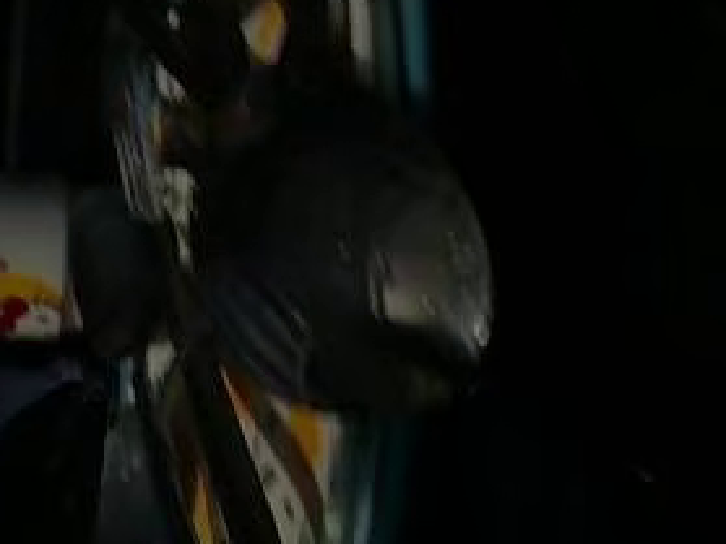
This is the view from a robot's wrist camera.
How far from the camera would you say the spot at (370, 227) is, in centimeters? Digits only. 10.5
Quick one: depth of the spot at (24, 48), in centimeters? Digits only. 56.2
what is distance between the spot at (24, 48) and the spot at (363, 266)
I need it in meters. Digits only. 0.507
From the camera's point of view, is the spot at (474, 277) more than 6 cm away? yes
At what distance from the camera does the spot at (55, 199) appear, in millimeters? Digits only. 491
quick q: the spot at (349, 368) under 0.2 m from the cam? yes
